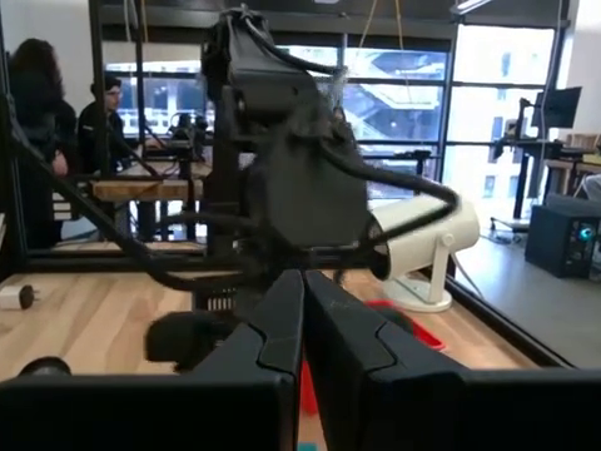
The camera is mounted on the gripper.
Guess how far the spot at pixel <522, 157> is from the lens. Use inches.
147.2 inches
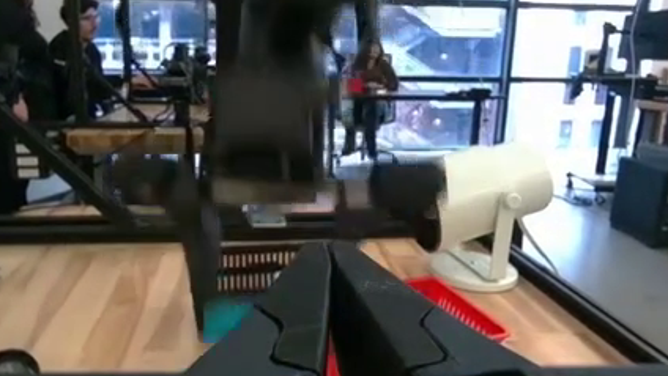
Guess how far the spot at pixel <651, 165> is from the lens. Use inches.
120.4 inches
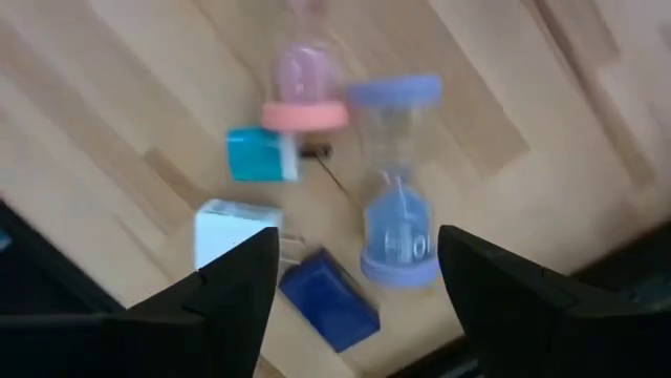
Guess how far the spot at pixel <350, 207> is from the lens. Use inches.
8.1 inches
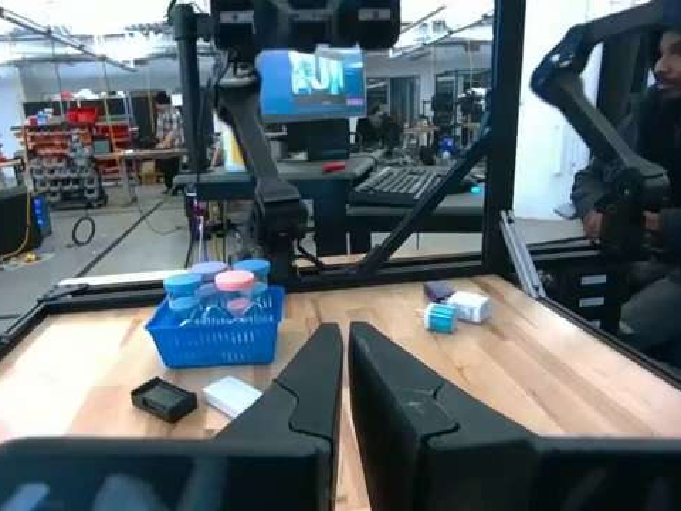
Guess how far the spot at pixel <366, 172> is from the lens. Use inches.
47.1 inches
